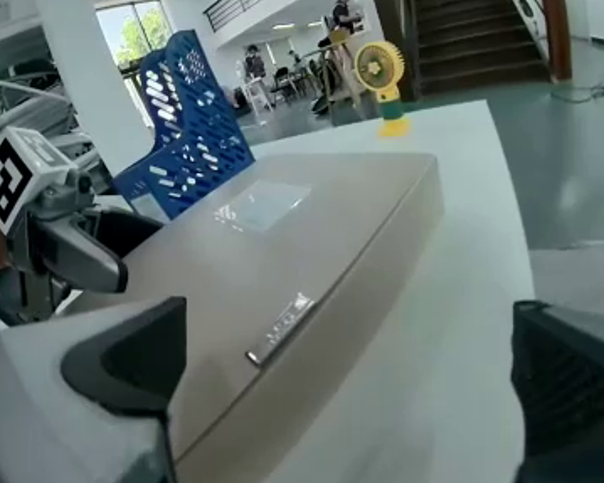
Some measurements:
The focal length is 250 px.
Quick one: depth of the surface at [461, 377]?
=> about 112 millimeters
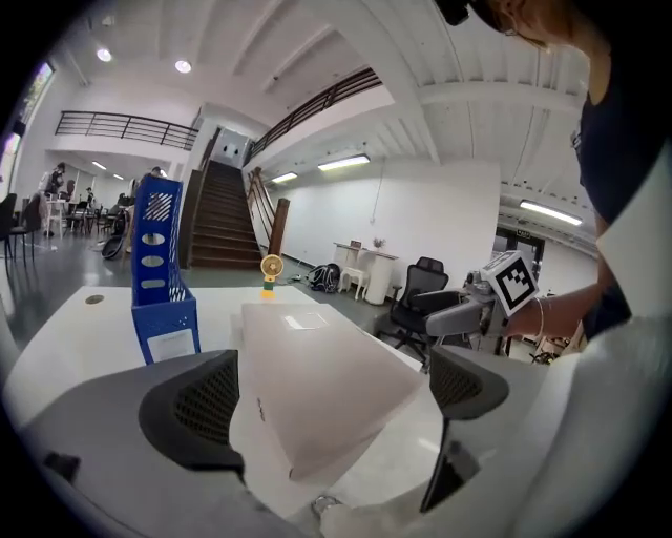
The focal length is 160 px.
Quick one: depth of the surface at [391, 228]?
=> about 2623 millimeters
